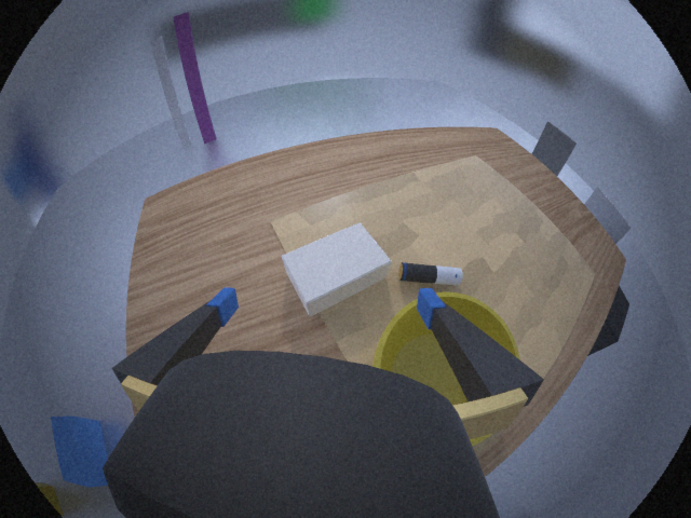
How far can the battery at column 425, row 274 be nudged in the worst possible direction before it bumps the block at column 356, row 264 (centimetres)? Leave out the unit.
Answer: 1.3
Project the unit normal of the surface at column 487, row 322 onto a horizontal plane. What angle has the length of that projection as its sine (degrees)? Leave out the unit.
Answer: 84
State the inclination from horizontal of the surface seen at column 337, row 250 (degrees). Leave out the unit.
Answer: 0
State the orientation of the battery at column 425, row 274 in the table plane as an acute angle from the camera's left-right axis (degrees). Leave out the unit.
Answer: 5
